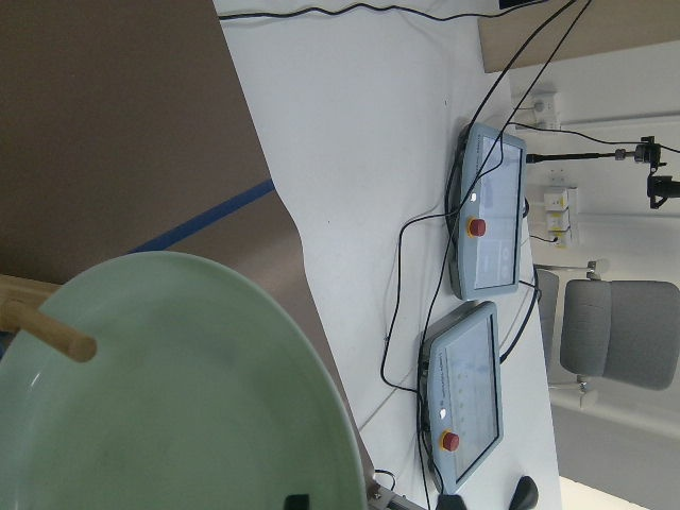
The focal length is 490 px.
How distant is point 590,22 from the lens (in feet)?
2.38

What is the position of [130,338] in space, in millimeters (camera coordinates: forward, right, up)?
(215, -91, -35)

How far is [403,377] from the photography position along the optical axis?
76.4cm

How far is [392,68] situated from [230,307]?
1.861 feet

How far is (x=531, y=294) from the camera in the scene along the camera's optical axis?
42.97 inches

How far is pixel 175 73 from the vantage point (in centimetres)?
34.4

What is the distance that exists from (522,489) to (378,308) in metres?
0.74

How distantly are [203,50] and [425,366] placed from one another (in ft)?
1.89

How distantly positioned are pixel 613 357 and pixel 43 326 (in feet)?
7.46

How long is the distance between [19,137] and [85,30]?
0.08 m

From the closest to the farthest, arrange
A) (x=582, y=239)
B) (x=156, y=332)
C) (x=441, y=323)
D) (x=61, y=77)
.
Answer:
(x=156, y=332) → (x=61, y=77) → (x=441, y=323) → (x=582, y=239)

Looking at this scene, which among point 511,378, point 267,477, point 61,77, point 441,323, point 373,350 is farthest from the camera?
point 511,378

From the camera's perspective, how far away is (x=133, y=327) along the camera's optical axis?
0.700ft

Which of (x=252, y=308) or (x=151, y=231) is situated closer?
(x=252, y=308)

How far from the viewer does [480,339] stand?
34.49 inches

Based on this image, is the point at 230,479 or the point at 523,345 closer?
the point at 230,479

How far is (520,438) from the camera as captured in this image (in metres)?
1.13

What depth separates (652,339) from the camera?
6.376 feet

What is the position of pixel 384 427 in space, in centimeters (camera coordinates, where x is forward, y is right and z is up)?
(73.7, 6.5, -25.3)

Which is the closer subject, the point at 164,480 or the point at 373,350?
the point at 164,480

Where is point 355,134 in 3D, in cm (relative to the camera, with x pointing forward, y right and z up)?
(63.5, 1.9, 15.9)

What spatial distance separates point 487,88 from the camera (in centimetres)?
87.5

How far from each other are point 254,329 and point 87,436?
0.10 metres
